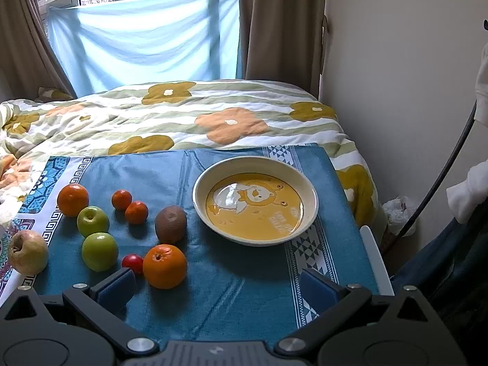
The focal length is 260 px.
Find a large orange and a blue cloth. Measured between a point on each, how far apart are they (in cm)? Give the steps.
Large orange: at (164, 262), depth ~ 30.9 cm
Blue cloth: at (107, 46), depth ~ 137.6 cm
Difference across the image ~ 134.2 cm
Depth difference = 137.6 - 30.9 = 106.7 cm
Total distance = sqrt(difference across the image**2 + depth difference**2) = sqrt(134.2**2 + 106.7**2) = 171.4 cm
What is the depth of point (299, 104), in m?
1.148
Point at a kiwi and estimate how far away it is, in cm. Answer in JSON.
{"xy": [170, 223], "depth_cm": 36.7}
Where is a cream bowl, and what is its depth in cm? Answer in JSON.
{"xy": [241, 164], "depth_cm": 47.8}
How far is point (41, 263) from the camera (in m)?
0.323
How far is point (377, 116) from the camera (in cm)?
91.2
